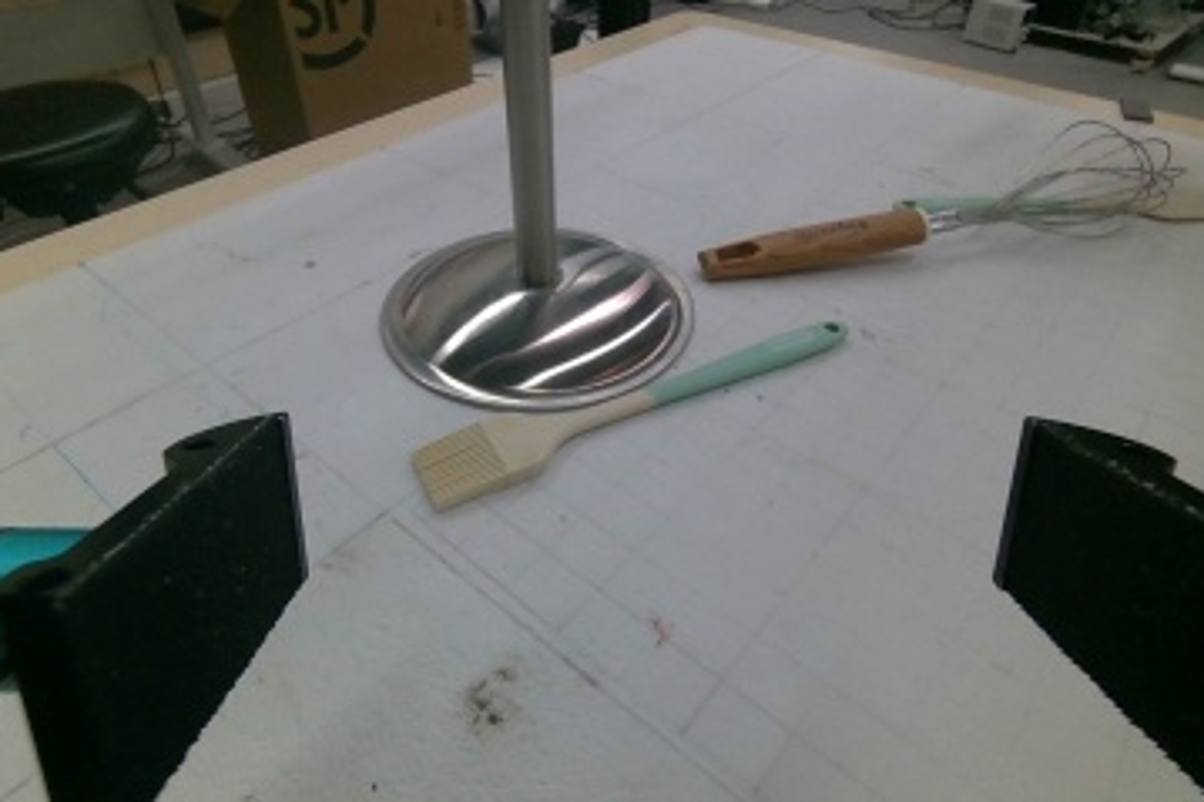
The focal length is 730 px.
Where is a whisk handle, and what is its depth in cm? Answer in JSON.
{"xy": [830, 243], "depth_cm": 37.0}
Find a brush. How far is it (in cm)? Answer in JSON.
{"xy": [491, 454], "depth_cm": 27.3}
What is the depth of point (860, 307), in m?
0.357
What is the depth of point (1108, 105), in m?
0.593
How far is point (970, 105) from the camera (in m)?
0.561
